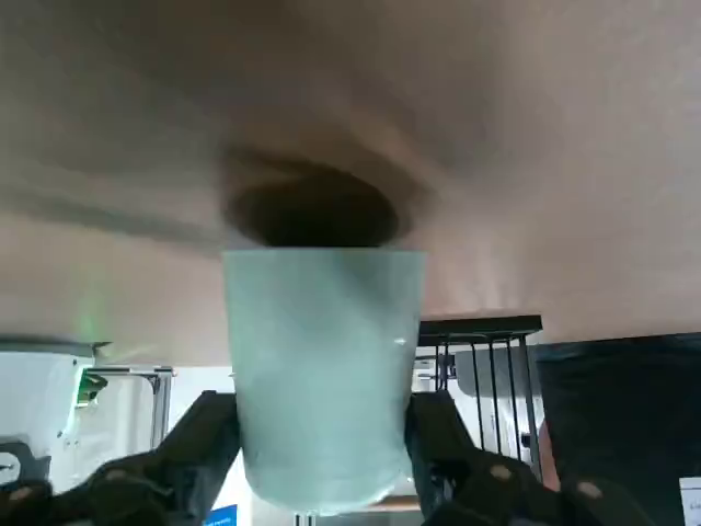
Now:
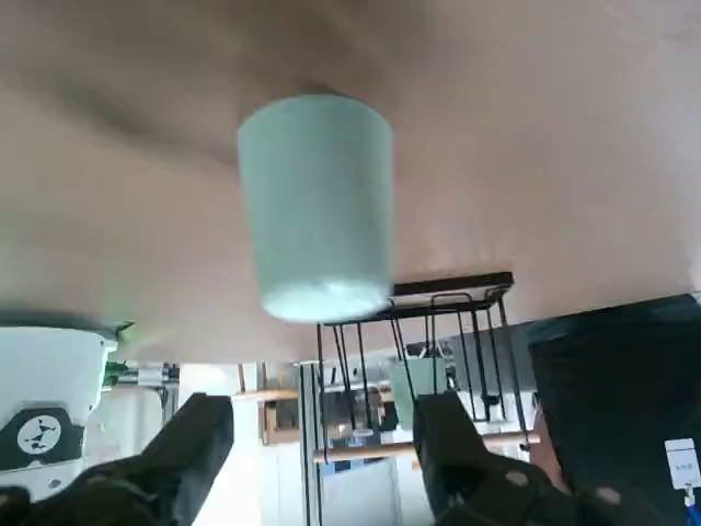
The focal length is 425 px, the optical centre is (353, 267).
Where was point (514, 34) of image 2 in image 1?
[660, 101]
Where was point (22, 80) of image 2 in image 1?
out of view
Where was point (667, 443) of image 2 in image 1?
[683, 480]
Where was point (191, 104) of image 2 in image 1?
[131, 173]
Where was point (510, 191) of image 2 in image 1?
[569, 259]
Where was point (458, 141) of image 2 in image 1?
[520, 217]
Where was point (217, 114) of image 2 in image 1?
[174, 184]
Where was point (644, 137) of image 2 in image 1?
out of view
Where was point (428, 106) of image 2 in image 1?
[491, 182]
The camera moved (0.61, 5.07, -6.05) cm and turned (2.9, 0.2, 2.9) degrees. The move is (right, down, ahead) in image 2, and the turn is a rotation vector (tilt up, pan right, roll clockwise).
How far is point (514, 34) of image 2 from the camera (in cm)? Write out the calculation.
In image 1: (660, 101)
Lens distortion: small
Without the rotation = (660, 101) rotated by (-2.9, -0.2, -2.9) degrees = (644, 111)
Parallax in x = 644 - 514 = 130 px
Pixels from centre = 644 - 353 = 291 px
Depth = (focal length * move right - pixels from centre * move ahead) / parallax = (425 * 0.61 - 291 * (-6.05)) / 130 = (259.25 - (-1760.55)) / 130 = 2019.8 / 130 = 15.5 cm
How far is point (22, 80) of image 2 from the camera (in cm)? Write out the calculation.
In image 1: out of view, so can't triangulate
Depth: about 15.4 cm
